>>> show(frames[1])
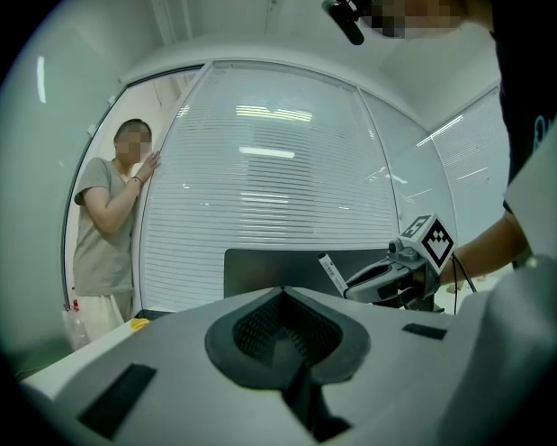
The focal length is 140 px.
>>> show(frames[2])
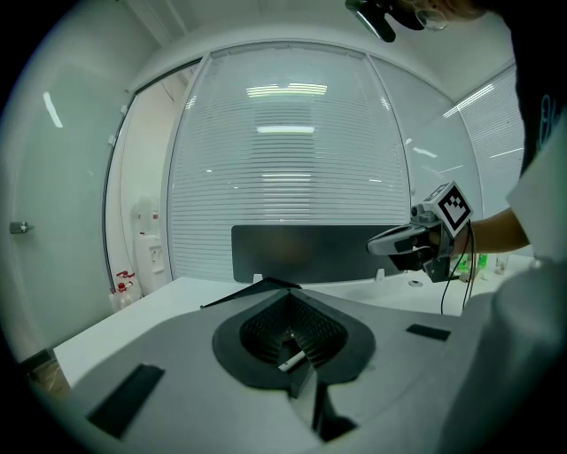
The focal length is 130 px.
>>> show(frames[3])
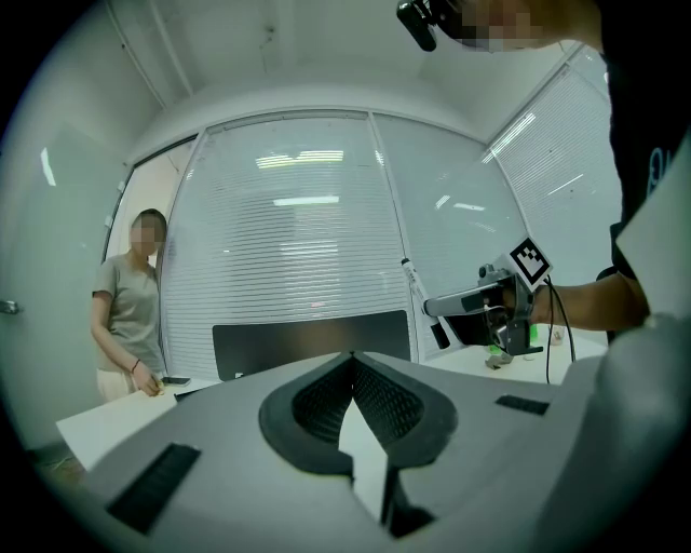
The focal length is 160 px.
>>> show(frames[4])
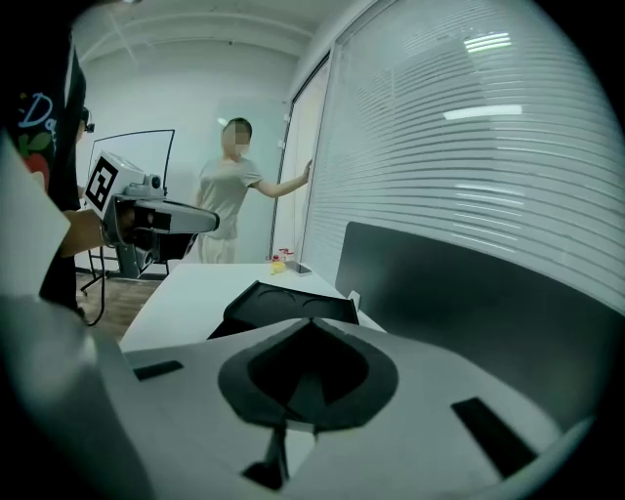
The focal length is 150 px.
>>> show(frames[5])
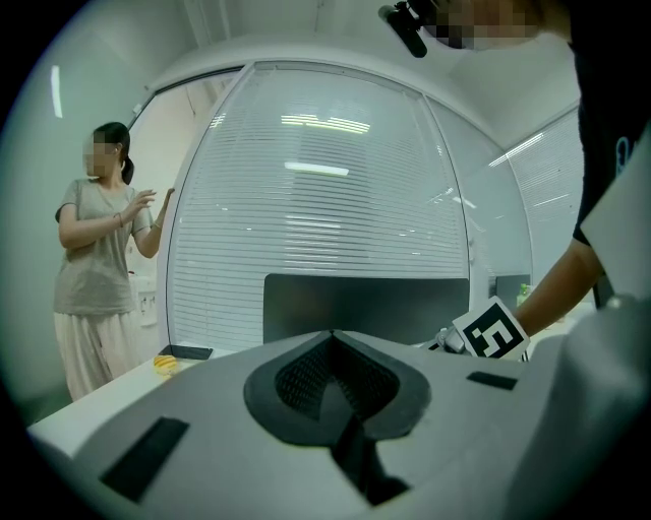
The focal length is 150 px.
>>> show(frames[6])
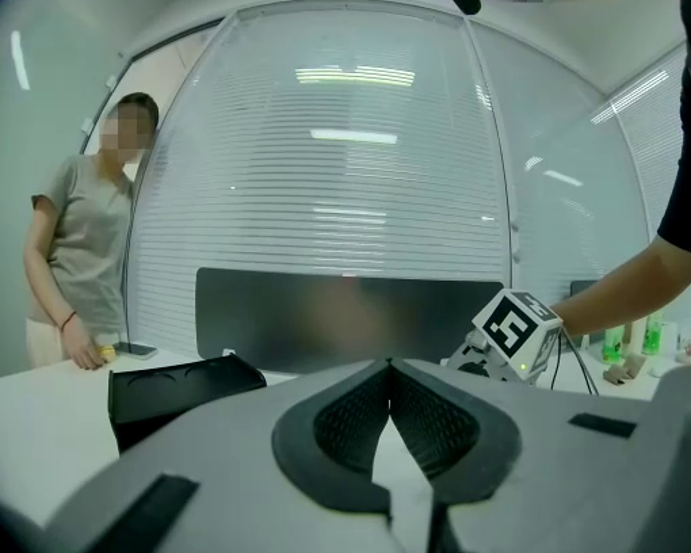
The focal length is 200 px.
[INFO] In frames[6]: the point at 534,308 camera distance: 6.4 inches
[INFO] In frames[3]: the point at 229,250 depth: 25.1 inches
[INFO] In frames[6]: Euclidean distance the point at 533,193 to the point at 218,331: 39.6 inches
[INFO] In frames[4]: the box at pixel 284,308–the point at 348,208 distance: 15.6 inches
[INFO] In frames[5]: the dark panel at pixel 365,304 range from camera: 17.5 inches
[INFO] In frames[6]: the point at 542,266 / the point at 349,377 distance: 28.0 inches
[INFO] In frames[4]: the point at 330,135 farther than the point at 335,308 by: 12.1 inches
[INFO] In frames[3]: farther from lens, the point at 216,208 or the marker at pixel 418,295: the point at 216,208
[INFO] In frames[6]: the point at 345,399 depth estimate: 2.9 inches
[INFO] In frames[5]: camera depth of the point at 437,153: 25.3 inches
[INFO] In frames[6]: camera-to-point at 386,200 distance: 19.8 inches
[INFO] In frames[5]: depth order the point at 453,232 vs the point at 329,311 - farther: the point at 453,232
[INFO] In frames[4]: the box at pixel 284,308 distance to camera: 11.3 inches
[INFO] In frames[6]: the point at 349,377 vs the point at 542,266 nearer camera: the point at 349,377
